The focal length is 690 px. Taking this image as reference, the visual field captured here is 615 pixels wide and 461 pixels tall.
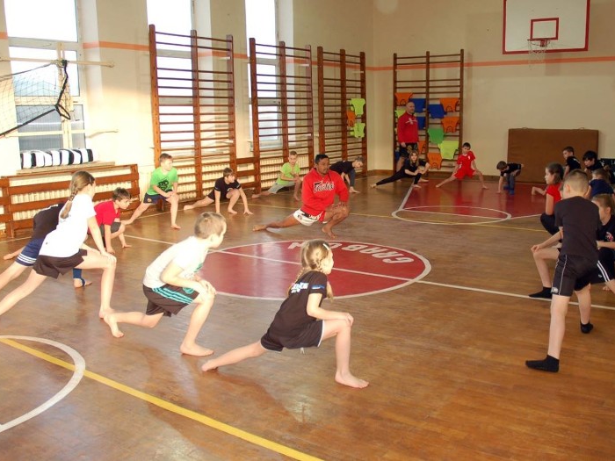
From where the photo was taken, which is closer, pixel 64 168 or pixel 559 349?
pixel 559 349

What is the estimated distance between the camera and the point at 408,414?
4351 mm

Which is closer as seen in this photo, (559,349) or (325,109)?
(559,349)

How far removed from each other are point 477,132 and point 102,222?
1173 cm

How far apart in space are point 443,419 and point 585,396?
3.42 ft

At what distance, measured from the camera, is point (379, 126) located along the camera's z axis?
19.6 meters

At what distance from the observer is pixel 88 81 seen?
12604 millimetres

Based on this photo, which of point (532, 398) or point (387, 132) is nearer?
point (532, 398)

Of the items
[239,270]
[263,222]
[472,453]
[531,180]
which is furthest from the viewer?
[531,180]

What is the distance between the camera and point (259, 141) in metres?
16.1

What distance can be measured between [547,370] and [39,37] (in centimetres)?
1047

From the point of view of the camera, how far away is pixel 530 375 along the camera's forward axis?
16.1 feet

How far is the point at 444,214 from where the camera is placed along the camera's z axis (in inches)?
481

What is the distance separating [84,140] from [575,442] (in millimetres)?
10832

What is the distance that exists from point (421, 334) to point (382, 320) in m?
0.50

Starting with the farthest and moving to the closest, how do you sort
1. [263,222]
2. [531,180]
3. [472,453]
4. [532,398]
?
[531,180] > [263,222] > [532,398] > [472,453]

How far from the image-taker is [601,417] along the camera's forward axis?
4210 mm

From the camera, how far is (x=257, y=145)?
15356 millimetres

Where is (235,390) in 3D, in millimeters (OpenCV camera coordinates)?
(-504, 1112, 4789)

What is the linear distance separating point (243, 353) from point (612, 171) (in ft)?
42.1

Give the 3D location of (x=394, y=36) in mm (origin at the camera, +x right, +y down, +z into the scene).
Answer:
(2396, -5372, 18927)

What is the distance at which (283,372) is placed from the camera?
5112 millimetres

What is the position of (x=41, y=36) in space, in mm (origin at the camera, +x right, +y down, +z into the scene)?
(-4612, -3371, 12043)
